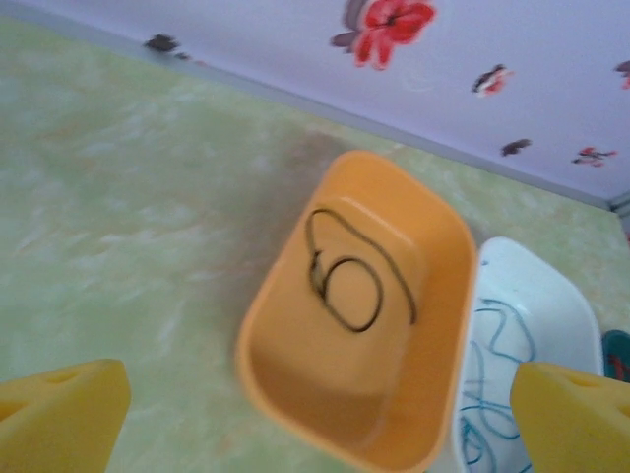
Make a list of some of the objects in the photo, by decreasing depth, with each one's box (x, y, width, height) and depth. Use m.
1. dark green object: [602, 330, 28, 52], 0.411 m
2. black cord: [305, 208, 111, 125], 0.347 m
3. orange plastic bin: [236, 151, 240, 320], 0.337 m

